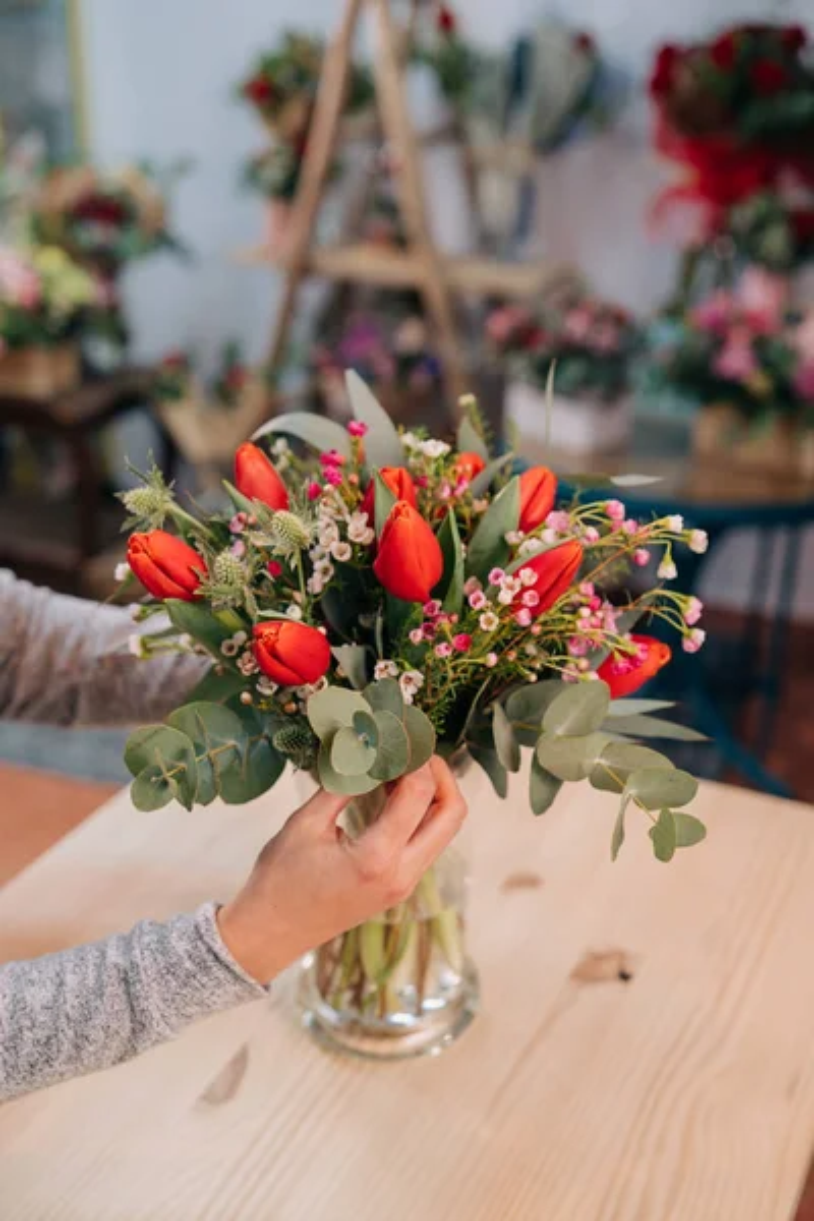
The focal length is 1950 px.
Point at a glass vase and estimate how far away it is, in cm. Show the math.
Location: (395, 967)
Edge pixels: (367, 1057), (458, 837)
Apparent size = sqrt((458 - 367)^2 + (1057 - 837)^2) = 238 px
Real size ≈ 17.5 cm
Distance = focal length * real size / apparent size = 1950 * 17.5 / 238 = 143.4 cm
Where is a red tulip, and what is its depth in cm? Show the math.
Location: (408, 556)
Edge pixels: (401, 501), (414, 601)
Apparent size = sqrt((414 - 401)^2 + (601 - 501)^2) = 101 px
Real size ≈ 6.3 cm
Distance = focal length * real size / apparent size = 1950 * 6.3 / 101 = 121.6 cm
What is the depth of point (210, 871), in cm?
160.6
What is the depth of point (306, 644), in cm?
120.7
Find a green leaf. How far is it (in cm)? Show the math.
Location: (495, 532)
Edge pixels: (477, 574), (517, 479)
Apparent size = sqrt((517 - 477)^2 + (574 - 479)^2) = 103 px
Real size ≈ 6.9 cm
Distance = focal length * real size / apparent size = 1950 * 6.9 / 103 = 130.6 cm
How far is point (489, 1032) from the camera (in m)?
1.44
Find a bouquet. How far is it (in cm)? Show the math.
Location: (408, 623)
Edge pixels: (135, 574), (696, 648)
Apparent size = sqrt((696 - 135)^2 + (648 - 574)^2) = 566 px
Real size ≈ 37.1 cm
Distance = focal length * real size / apparent size = 1950 * 37.1 / 566 = 127.8 cm
